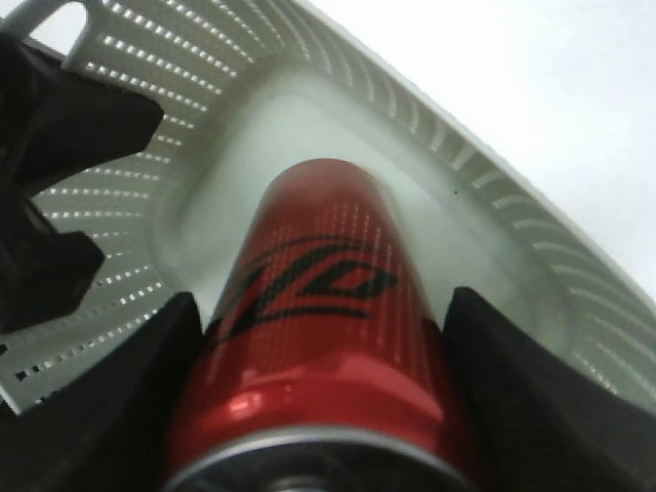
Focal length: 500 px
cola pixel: (318, 296)
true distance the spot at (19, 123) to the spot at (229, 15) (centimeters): 8.7
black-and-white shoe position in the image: not visible
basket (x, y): (493, 195)
